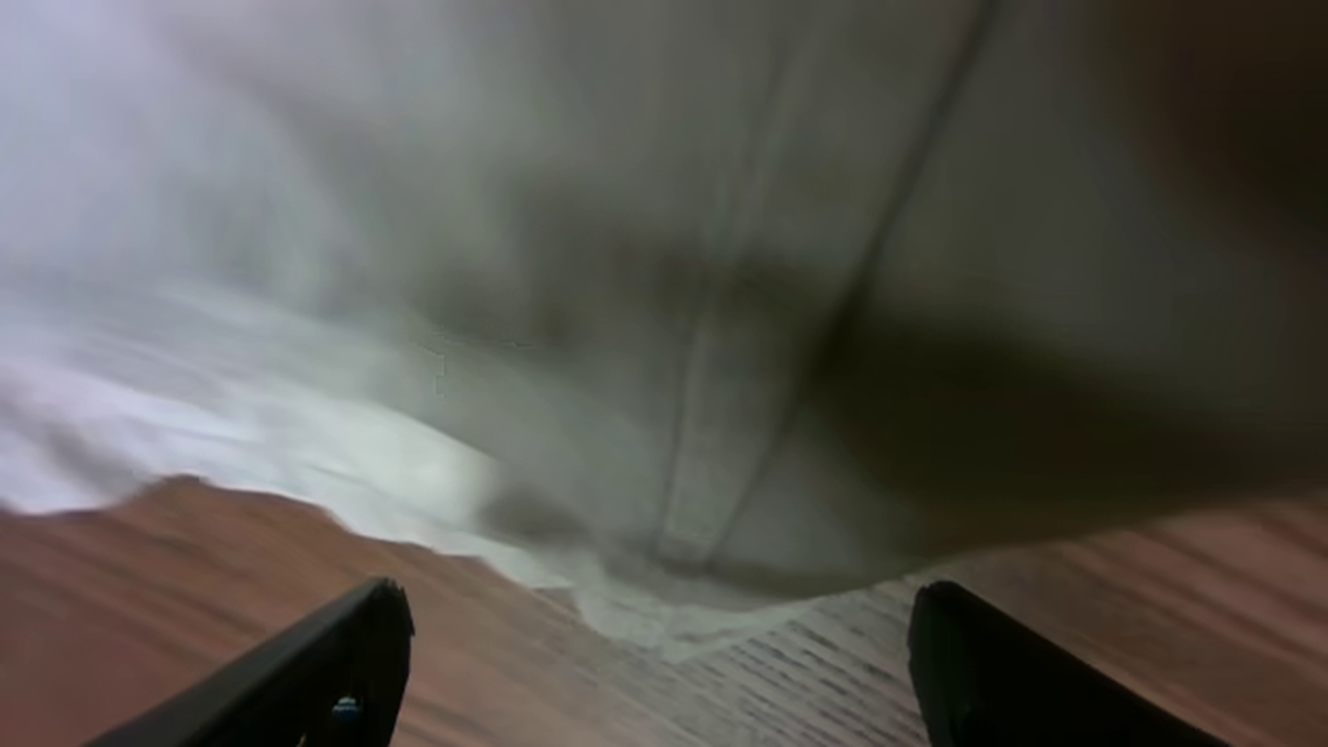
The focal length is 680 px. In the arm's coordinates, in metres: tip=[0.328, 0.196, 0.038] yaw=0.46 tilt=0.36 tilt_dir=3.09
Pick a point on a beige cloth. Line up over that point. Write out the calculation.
Beige cloth: at (833, 279)
Spot straight below the gripper: (731, 485)
Offset right in the picture ≈ 0.018 m
Offset up in the picture ≈ 0.043 m
Picture right, in the arm's axes = (cos(yaw), sin(yaw)) = (cos(0.46), sin(0.46)) = (0.896, 0.444)
Picture up, in the arm's axes = (-sin(yaw), cos(yaw)) = (-0.444, 0.896)
Move = offset right × picture right + offset up × picture up = 0.018 × (0.896, 0.444) + 0.043 × (-0.444, 0.896) = (-0.003, 0.047) m
Target = tip + move = (0.328, 0.196) + (-0.003, 0.047) = (0.325, 0.243) m
Distance to move = √((-0.003)² + 0.047²) = 0.047 m
Lined up to begin with (within 0.02 m)? 0.047 ≥ 0.02, so no
